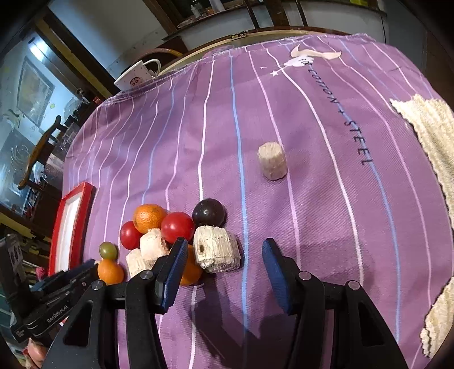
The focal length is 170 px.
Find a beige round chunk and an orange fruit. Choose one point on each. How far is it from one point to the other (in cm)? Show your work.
Beige round chunk: pixel (271, 158), depth ≈ 13.0 cm
Orange fruit: pixel (149, 215), depth ≈ 15.2 cm
Offset across the image ≈ 11.8 cm
Depth offset = 15.2 − 13.0 = 2.2 cm
Total distance = √(offset across the image² + depth offset²) = √(11.8² + 2.2²) = 12.0 cm
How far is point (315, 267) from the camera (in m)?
0.106
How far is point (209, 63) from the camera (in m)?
0.318
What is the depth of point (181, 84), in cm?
29.7
